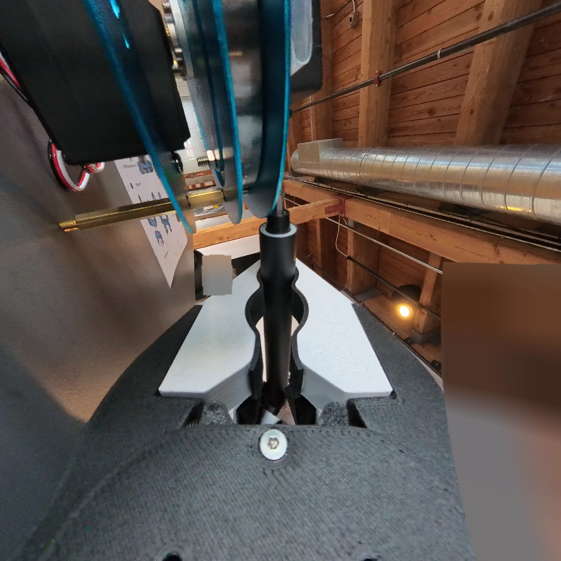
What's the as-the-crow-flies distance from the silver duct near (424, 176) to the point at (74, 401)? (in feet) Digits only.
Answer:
6.8
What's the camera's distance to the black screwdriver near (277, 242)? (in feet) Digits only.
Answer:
0.3
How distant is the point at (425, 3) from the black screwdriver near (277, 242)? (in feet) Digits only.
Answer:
10.6
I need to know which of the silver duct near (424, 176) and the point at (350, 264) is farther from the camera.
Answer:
point at (350, 264)
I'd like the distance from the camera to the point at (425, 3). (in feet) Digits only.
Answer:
6.5
